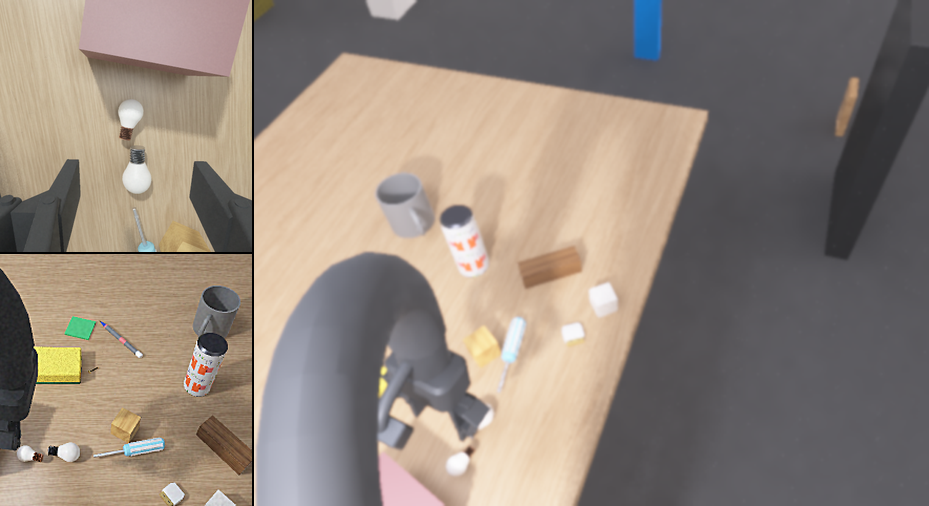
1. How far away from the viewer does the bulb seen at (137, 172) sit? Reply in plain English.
Around 25.5 centimetres.
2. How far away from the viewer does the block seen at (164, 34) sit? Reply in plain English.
Around 17.1 centimetres.
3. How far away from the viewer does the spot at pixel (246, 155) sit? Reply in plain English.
Around 29.3 centimetres.
